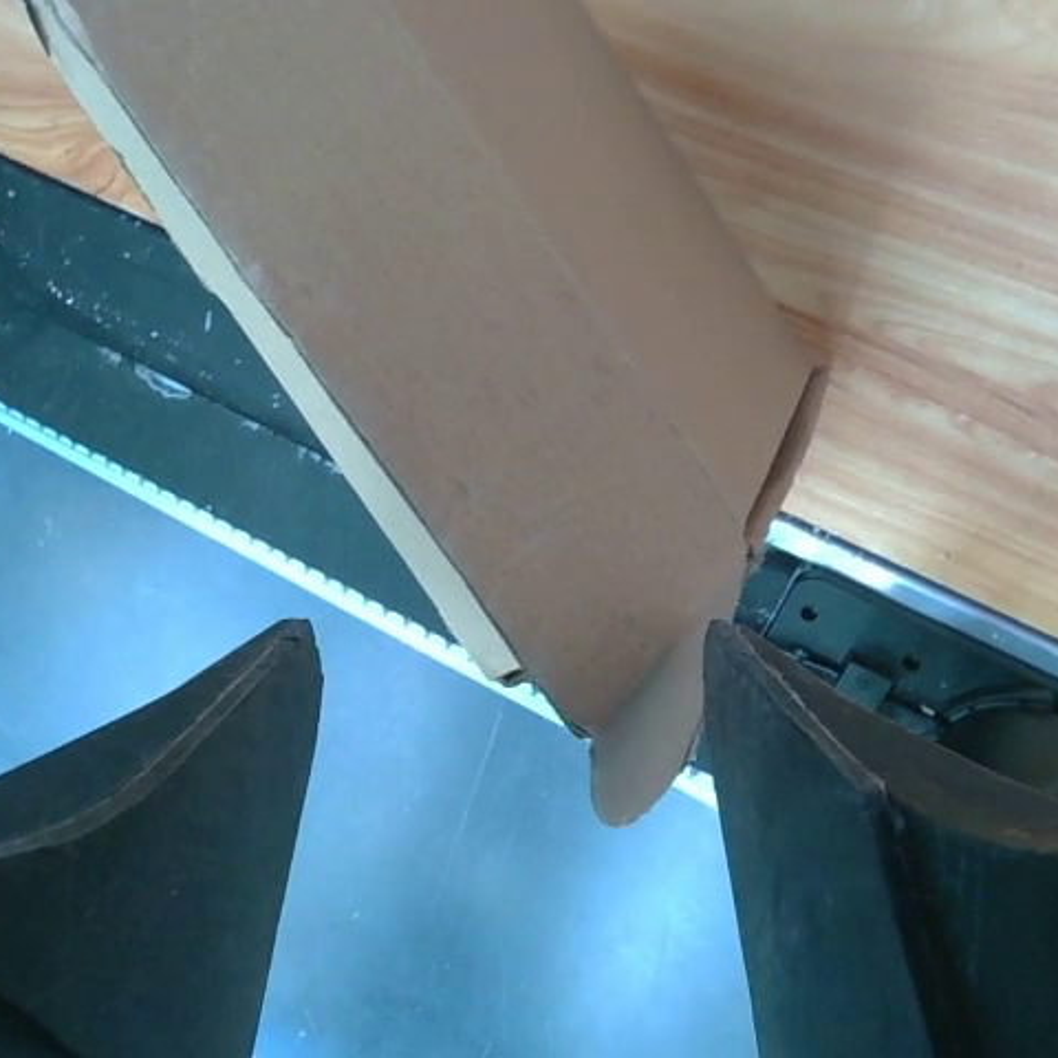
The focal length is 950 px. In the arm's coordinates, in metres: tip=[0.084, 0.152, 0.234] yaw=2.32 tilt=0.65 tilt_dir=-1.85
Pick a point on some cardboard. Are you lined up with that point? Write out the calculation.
Cardboard: at (336, 120)
Going straight down, the gripper lands at: (722, 383)
Gap right in the picture ≈ -0.039 m
Gap up in the picture ≈ 0.079 m
Picture right, in the arm's axes = (cos(yaw), sin(yaw)) = (cos(2.32), sin(2.32)) = (-0.681, 0.732)
Picture up, in the arm's axes = (-sin(yaw), cos(yaw)) = (-0.732, -0.681)
Move = gap right × picture right + gap up × picture up = -0.039 × (-0.681, 0.732) + 0.079 × (-0.732, -0.681) = (-0.031, -0.082) m
Goal = tip + move = (0.084, 0.152) + (-0.031, -0.082) = (0.053, 0.070) m
Distance to move = √((-0.031)² + (-0.082)²) = 0.088 m
Lined up (within 0.02 m)? 0.088 ≥ 0.02, so no
